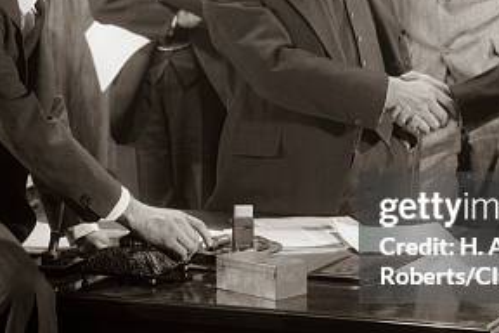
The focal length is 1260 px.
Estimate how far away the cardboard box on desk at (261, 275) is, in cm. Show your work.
Edge pixels: (215, 271), (307, 279)
Actual size ≈ 20.3 cm
Apparent size = √((307 − 215)² + (279 − 271)²) = 92 px
Depth = focal length × actual size / apparent size = 1260 × 20.3 / 92 = 278.0 cm
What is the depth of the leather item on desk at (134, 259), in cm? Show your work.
Edge pixels: (83, 255), (187, 269)
Actual size ≈ 24.9 cm
Apparent size = √((187 − 83)² + (269 − 255)²) = 105 px
Depth = focal length × actual size / apparent size = 1260 × 24.9 / 105 = 298.8 cm
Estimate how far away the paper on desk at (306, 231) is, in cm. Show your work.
Edge pixels: (254, 232), (359, 234)
Actual size ≈ 28.4 cm
Apparent size = √((359 − 254)² + (234 − 232)²) = 105 px
Depth = focal length × actual size / apparent size = 1260 × 28.4 / 105 = 340.8 cm
